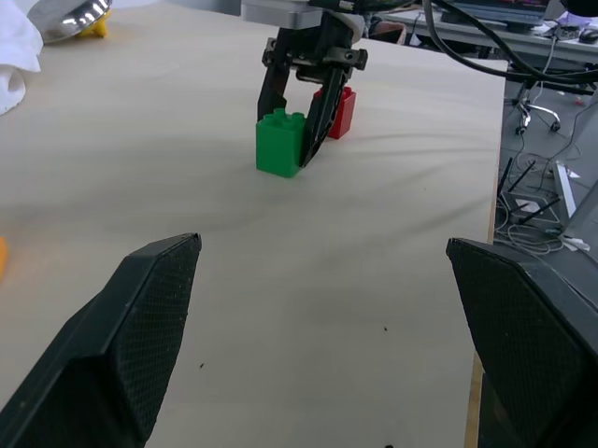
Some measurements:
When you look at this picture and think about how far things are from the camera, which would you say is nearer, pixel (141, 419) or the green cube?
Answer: Pixel (141, 419) is closest.
